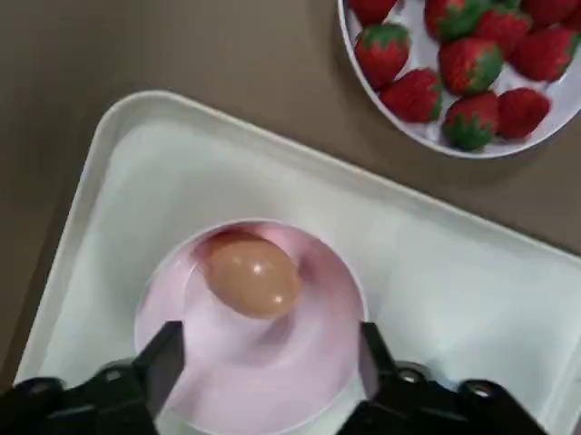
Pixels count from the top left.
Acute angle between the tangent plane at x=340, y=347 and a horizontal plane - 66 degrees
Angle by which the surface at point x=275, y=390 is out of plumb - 22 degrees
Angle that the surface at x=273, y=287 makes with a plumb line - 75 degrees
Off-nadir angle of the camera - 11 degrees
